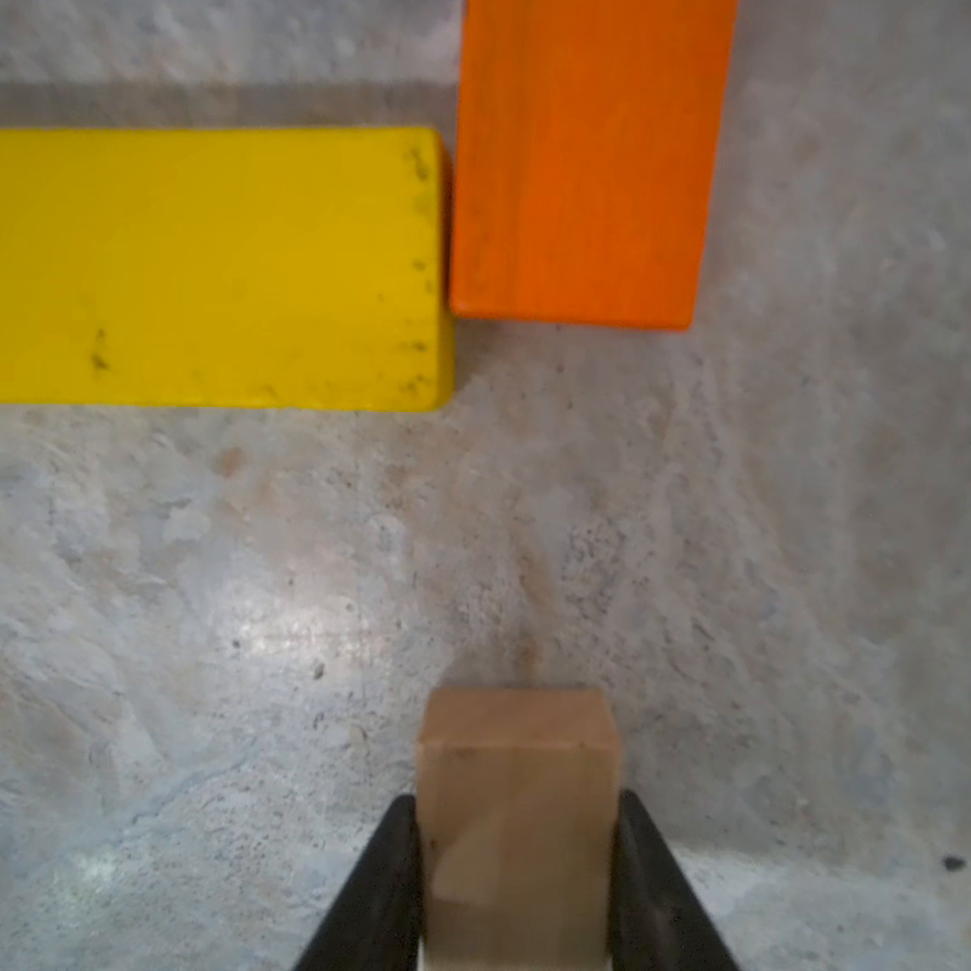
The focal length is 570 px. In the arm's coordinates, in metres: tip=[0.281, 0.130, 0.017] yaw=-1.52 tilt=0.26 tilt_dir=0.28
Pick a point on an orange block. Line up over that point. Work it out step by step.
Orange block: at (595, 34)
Spot straight below the gripper: (509, 819)
Error right in the picture ≈ 0.009 m
Error up in the picture ≈ 0.102 m
Picture right, in the arm's axes = (cos(yaw), sin(yaw)) = (cos(-1.52), sin(-1.52)) = (0.051, -0.999)
Picture up, in the arm's axes = (-sin(yaw), cos(yaw)) = (0.999, 0.051)
Move = error right × picture right + error up × picture up = 0.009 × (0.051, -0.999) + 0.102 × (0.999, 0.051) = (0.102, -0.004) m
Target = tip + move = (0.281, 0.130) + (0.102, -0.004) = (0.383, 0.126) m
Distance to move = √(0.102² + (-0.004)²) = 0.102 m
Lined up already (within 0.02 m)? 0.102 ≥ 0.02, so no
